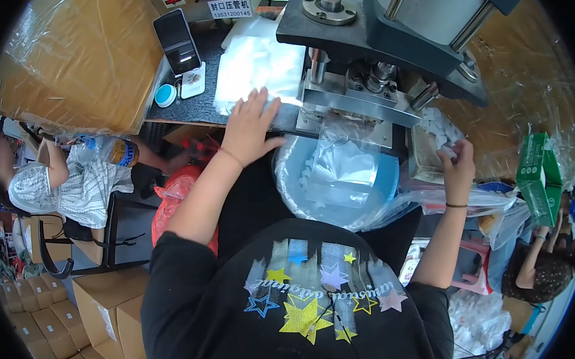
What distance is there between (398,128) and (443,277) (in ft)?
1.186

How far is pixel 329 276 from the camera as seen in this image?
330 mm

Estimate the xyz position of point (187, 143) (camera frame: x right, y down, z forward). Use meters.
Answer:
(-0.456, -0.165, 0.831)

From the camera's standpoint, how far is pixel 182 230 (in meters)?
0.333

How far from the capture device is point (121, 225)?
39.86 inches

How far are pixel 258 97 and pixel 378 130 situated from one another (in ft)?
0.907

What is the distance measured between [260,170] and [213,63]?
1.355 feet

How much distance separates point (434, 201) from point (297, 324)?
1.330 feet

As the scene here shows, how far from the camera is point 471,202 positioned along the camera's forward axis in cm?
34.4

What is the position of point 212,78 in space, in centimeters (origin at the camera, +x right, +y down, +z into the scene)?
(-18.9, -25.6, 43.8)

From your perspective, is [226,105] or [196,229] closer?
[196,229]

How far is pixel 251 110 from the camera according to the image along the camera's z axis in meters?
0.396

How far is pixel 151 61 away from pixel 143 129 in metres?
0.722

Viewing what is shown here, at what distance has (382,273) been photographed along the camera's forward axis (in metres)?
0.322

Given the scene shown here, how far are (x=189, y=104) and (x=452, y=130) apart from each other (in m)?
0.650

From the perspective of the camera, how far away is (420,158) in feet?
1.280

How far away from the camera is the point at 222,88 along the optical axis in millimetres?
419

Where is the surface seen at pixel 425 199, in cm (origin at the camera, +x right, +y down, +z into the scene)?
(34.1, 4.9, 41.4)

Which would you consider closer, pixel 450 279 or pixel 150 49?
pixel 450 279

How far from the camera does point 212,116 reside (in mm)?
426

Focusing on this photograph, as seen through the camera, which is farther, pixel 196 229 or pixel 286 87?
pixel 286 87
